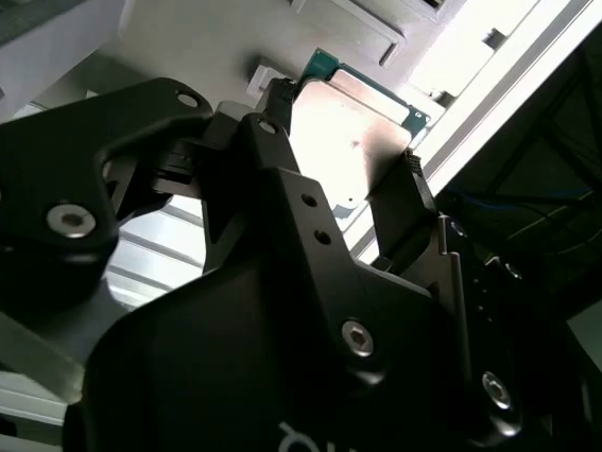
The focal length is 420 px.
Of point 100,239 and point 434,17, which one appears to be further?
point 434,17

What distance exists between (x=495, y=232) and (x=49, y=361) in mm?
1451

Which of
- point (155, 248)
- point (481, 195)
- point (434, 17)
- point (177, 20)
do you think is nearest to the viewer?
point (434, 17)

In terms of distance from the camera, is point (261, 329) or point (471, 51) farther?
point (471, 51)

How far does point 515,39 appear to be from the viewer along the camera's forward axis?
221mm

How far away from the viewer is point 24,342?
0.060 metres

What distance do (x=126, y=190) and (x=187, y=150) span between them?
0.017 m

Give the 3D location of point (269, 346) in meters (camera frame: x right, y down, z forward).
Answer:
(-0.005, 0.020, 0.069)

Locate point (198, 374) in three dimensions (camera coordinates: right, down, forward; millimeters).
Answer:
(-14, 21, 60)

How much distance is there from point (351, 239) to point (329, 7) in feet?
0.542

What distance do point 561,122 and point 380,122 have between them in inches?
47.17

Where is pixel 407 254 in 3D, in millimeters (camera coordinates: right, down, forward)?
(34, 9, 136)

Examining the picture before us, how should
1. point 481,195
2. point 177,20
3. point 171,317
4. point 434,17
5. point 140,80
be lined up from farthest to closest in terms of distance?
point 481,195 → point 140,80 → point 177,20 → point 434,17 → point 171,317

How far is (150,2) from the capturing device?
0.669 ft

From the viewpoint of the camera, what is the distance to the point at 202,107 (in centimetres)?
10.8

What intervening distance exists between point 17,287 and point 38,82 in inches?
4.12

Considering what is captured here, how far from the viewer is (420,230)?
13.6cm

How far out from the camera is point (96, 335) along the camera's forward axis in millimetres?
64

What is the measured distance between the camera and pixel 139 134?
0.089 m

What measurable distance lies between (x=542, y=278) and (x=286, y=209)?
5.472ft

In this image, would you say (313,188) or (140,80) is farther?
(140,80)

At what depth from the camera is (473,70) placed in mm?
232

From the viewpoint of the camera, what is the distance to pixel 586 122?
1.105 metres
